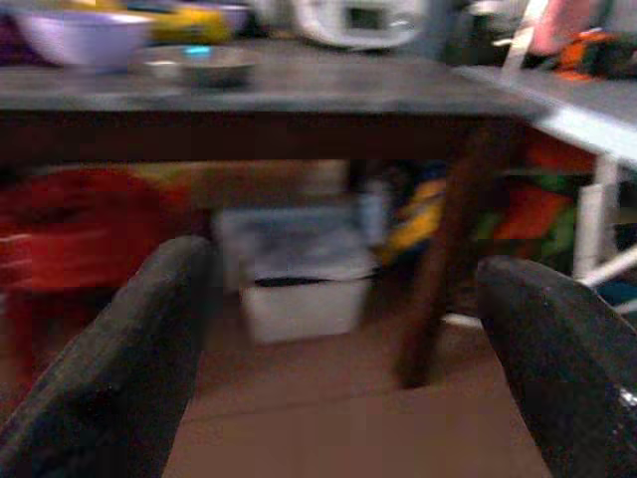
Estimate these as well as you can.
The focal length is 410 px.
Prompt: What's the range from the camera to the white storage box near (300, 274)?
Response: 95.5 centimeters.

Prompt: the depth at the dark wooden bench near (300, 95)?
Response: 53.8 centimeters.

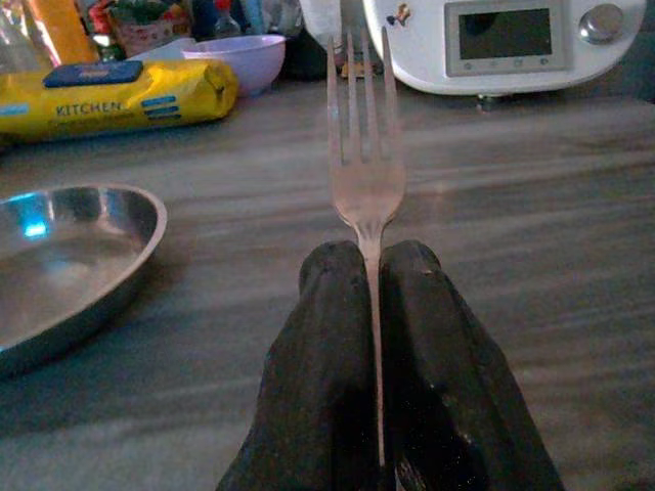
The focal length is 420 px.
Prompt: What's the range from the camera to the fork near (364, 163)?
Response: 12.8 centimeters.

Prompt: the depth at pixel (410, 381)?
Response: 6.4 centimeters.

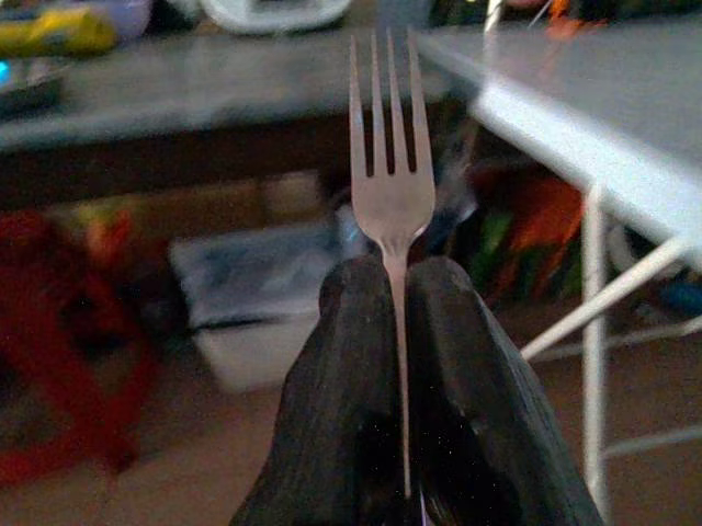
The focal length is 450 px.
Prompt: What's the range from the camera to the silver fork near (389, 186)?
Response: 12.0 centimeters.

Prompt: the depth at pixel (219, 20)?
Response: 77.9 centimeters.

